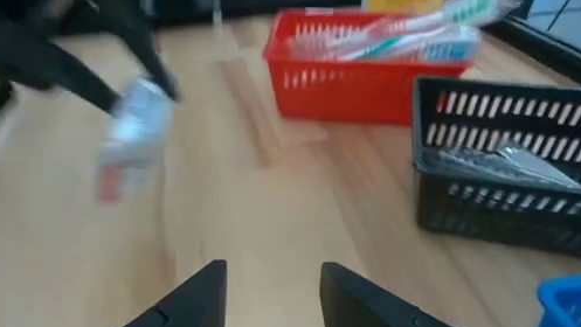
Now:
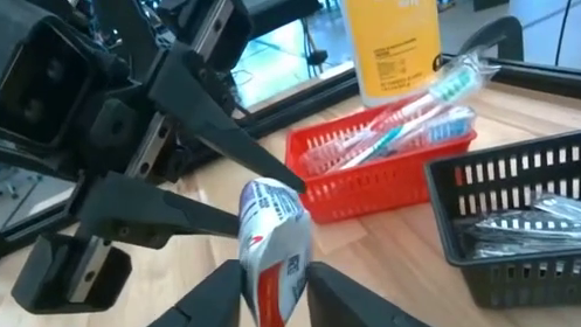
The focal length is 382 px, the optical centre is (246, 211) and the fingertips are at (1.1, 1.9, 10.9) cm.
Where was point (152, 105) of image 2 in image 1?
out of view
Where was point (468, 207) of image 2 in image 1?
[436, 137]
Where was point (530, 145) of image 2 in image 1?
[518, 88]
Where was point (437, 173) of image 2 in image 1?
[423, 91]
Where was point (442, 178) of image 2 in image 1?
[425, 97]
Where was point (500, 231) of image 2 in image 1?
[460, 163]
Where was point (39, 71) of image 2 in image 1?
out of view
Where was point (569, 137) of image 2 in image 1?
[556, 91]
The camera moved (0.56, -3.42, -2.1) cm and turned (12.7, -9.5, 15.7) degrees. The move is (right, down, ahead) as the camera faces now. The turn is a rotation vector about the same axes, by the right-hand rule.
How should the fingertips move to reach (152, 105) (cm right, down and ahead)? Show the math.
Same point in image 1: out of view, so can't triangulate
Estimated depth ≈ 18.1 cm
Right of the camera = (x - centre x) * depth / focal length = (152 - 246) * 18.1 / 382 = -4.5 cm
Down from the camera = (y - centre y) * depth / focal length = (105 - 211) * 18.1 / 382 = -5.0 cm
From the fingertips = (right, down, depth) - fingertips = (-4.5, -5.0, 18.1) - (1.1, 1.9, 10.9) = (-5.6, -6.9, 7.2) cm
Between the fingers? no
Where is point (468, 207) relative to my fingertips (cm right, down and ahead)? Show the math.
Same point in image 1: (436, 137)
Lens distortion: small
Corrected for the turn = (436, 137) rotated by (-12.7, 9.5, -15.7) degrees = (495, 158)
Parallax in y = 158 - 207 = -49 px
Pixels from centre = 158 - 211 = -53 px
Depth = (focal length * move down - pixels from centre * move ahead) / parallax = (382 * (-3.42) - (-53) * (-2.1)) / (-49) = (-1306.44 - 111.3) / (-49) = -1417.74 / (-49) = 28.9 cm
Right of the camera = (x - centre x) * depth / focal length = (468 - 246) * 28.9 / 382 = 16.8 cm
Down from the camera = (y - centre y) * depth / focal length = (207 - 211) * 28.9 / 382 = -0.3 cm
From the fingertips = (right, down, depth) - fingertips = (16.8, -0.3, 28.9) - (1.1, 1.9, 10.9) = (15.7, -2.2, 18.0) cm
Between the fingers? no
